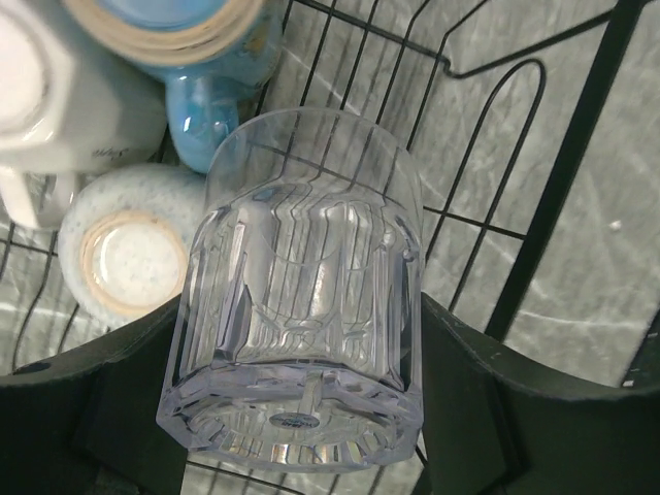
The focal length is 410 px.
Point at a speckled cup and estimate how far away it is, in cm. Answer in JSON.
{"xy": [129, 227], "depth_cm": 19.2}
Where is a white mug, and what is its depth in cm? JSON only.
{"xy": [80, 112], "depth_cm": 16.6}
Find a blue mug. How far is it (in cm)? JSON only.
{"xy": [211, 51], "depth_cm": 15.7}
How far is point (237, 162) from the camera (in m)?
0.125
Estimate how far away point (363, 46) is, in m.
0.287
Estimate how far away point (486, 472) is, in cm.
7.6
